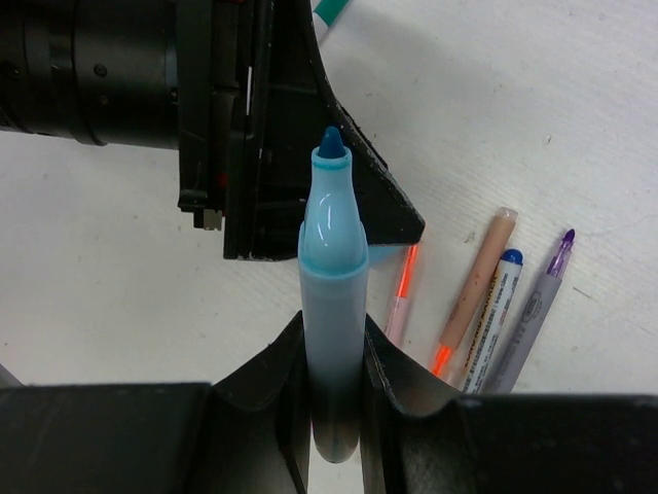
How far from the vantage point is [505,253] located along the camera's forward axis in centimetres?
21.3

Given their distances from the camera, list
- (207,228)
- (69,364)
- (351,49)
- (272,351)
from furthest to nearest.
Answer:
(69,364) → (351,49) → (207,228) → (272,351)

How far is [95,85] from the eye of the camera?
12.8cm

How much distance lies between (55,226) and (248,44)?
260mm

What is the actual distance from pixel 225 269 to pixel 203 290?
0.073ft

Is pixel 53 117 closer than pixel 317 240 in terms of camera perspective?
No

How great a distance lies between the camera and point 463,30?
0.731 ft

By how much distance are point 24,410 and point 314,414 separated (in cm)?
8.1

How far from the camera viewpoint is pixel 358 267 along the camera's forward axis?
80 mm

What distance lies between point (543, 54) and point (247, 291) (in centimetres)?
21.7

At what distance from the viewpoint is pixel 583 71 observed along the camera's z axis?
20.8cm

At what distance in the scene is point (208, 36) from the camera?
0.383 feet

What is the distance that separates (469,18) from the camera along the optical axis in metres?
0.222

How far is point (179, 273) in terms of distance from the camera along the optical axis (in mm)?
271

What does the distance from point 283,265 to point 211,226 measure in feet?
0.342

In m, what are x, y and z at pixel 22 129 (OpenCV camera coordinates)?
(-0.108, -0.043, 0.137)

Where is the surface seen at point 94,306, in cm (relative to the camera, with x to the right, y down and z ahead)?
(-17.6, 3.8, 28.9)

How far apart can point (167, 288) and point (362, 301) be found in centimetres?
22.3

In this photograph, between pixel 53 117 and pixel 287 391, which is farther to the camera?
pixel 53 117

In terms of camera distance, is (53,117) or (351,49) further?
(351,49)

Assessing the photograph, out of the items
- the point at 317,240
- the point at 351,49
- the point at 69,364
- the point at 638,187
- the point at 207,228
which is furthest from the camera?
the point at 69,364

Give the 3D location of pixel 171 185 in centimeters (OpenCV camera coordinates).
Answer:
(-11.2, -4.5, 27.1)

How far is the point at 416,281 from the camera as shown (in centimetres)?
23.1
